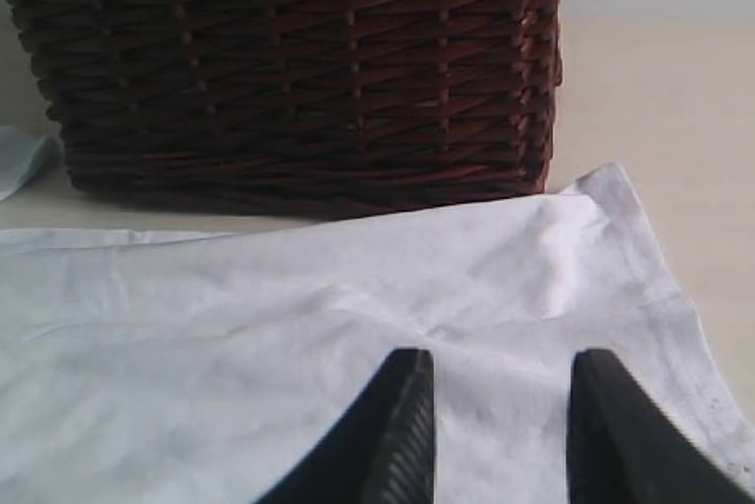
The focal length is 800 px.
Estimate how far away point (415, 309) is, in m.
0.39
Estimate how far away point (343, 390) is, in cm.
34.6
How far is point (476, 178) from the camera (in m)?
0.44
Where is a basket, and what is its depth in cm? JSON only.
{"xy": [278, 18], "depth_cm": 38.7}
